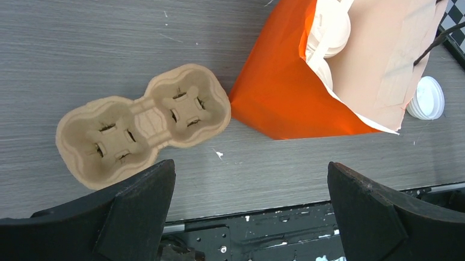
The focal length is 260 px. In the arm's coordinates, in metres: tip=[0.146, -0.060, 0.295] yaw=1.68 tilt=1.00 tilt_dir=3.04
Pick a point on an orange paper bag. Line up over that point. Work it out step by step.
Orange paper bag: at (284, 102)
Going straight down, the gripper lands at: (199, 162)
Error right in the image ≈ 0.064 m
Error up in the image ≈ 0.061 m
Image right, in the arm's axes = (cos(yaw), sin(yaw)) = (cos(1.68), sin(1.68)) = (-0.109, 0.994)
Image up, in the arm's axes = (-sin(yaw), cos(yaw)) = (-0.994, -0.109)
Move = error right * image right + error up * image up = 0.064 * (-0.109, 0.994) + 0.061 * (-0.994, -0.109) = (-0.068, 0.057) m
Target = tip + move = (0.146, -0.060) + (-0.068, 0.057) = (0.078, -0.003) m
Length of the move = sqrt((-0.068)^2 + 0.057^2) = 0.089 m
Lined up before the move (within 0.02 m)? 0.089 >= 0.02, so no
